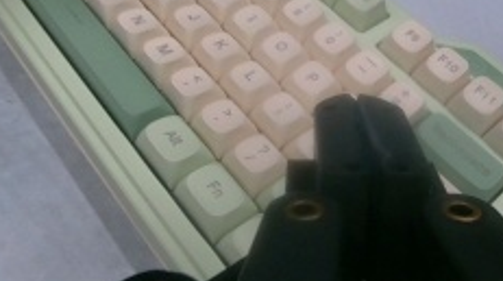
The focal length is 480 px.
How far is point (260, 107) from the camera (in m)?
0.169
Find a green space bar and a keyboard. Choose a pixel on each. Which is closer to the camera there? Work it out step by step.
Green space bar: at (133, 103), depth: about 16.2 cm
Keyboard: at (186, 18), depth: about 18.9 cm
Depths: 16.2 < 18.9
Answer: green space bar
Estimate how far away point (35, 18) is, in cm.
18.9
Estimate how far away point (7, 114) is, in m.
0.183
